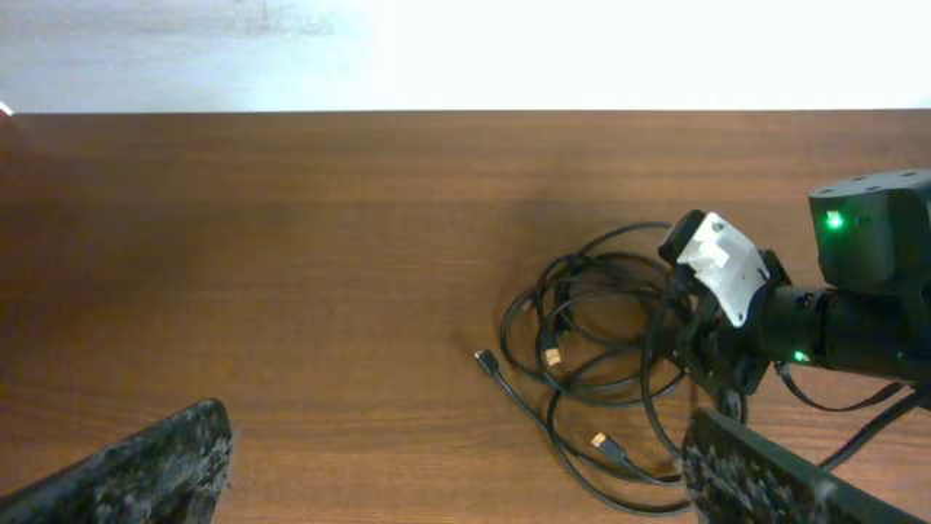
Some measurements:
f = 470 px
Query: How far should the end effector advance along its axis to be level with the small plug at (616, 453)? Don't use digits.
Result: twenty-three centimetres
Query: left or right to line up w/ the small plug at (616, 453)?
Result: right
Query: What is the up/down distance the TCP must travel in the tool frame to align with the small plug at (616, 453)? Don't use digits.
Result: down twenty-six centimetres
